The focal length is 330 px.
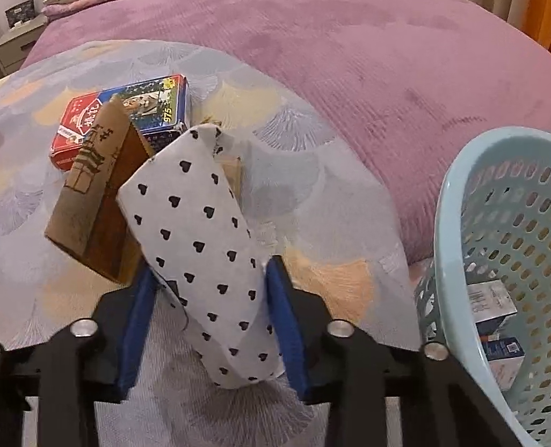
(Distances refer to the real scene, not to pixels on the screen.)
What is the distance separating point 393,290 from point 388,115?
42.6 centimetres

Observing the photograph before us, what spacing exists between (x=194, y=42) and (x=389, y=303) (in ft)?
2.442

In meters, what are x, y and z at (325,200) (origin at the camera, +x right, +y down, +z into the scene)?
(0.025, -0.011, 0.162)

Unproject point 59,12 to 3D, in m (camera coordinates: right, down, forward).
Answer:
(-0.876, -0.887, 0.958)

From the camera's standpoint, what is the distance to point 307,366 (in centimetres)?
7.3

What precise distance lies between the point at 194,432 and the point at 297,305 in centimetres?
7.0

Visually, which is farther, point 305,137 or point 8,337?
point 305,137

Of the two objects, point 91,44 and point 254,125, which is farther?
point 91,44

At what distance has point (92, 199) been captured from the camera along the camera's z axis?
0.114m

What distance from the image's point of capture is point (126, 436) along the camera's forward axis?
0.105 m

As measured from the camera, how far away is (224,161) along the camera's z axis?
0.574 ft

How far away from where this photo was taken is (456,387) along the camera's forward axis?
0.208ft

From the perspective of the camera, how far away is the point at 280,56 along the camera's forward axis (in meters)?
0.609

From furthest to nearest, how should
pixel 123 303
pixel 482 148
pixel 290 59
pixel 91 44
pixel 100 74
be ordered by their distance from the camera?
pixel 290 59 > pixel 91 44 > pixel 100 74 > pixel 482 148 > pixel 123 303

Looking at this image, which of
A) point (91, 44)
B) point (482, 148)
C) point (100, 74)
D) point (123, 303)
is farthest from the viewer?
point (91, 44)

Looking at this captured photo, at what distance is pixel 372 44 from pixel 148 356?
0.734 meters

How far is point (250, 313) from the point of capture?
110mm

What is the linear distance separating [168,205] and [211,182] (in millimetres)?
16

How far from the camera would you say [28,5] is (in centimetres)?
131.7

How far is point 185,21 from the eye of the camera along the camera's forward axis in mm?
766

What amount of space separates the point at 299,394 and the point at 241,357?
0.044 meters

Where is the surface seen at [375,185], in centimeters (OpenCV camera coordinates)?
(5.3, -1.9, 16.8)

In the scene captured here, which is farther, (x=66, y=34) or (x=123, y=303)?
(x=66, y=34)
